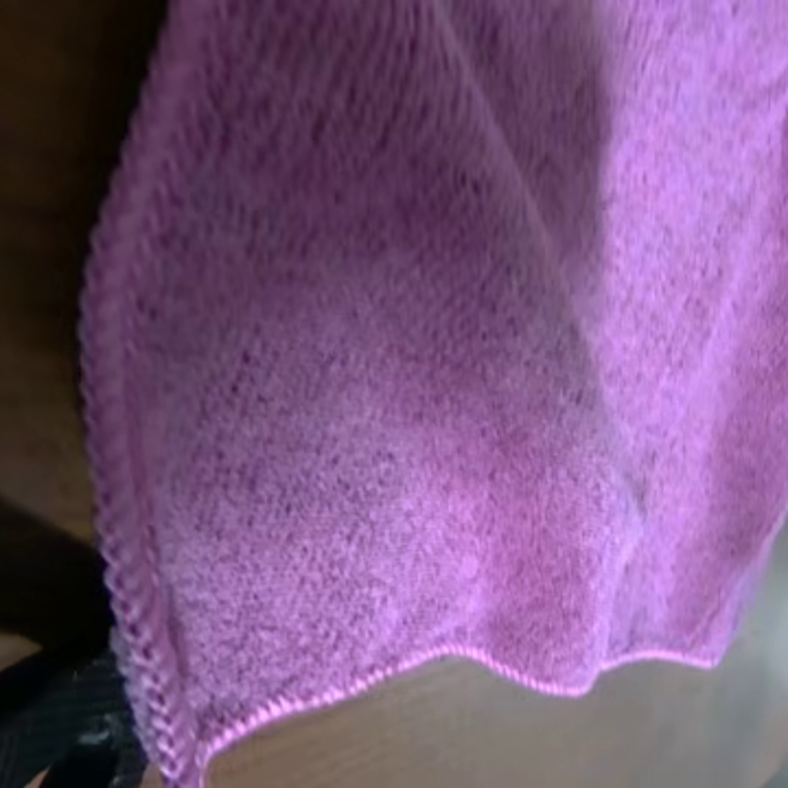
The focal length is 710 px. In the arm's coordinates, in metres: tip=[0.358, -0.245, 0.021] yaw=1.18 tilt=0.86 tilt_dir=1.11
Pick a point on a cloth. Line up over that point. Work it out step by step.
Cloth: at (511, 230)
Spot straight below the gripper: (332, 548)
Error right in the image ≈ 0.029 m
Error up in the image ≈ 0.048 m
Image right, in the arm's axes = (cos(yaw), sin(yaw)) = (cos(1.18), sin(1.18)) = (0.381, 0.925)
Image up, in the arm's axes = (-sin(yaw), cos(yaw)) = (-0.925, 0.381)
Move = error right × image right + error up × image up = 0.029 × (0.381, 0.925) + 0.048 × (-0.925, 0.381) = (-0.033, 0.045) m
New position = tip + move = (0.358, -0.245) + (-0.033, 0.045) = (0.325, -0.200) m
Distance to move = √((-0.033)² + 0.045²) = 0.056 m
Lined up before the move (within 0.02 m)? 0.056 ≥ 0.02, so no
